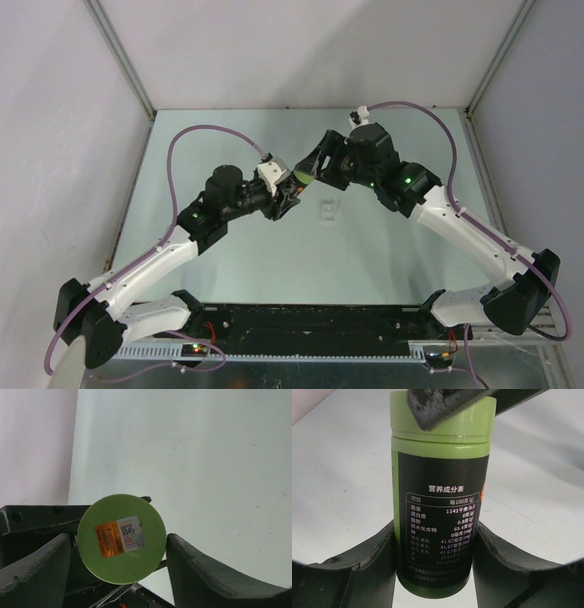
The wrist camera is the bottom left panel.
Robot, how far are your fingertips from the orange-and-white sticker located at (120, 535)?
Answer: About 12 millimeters.
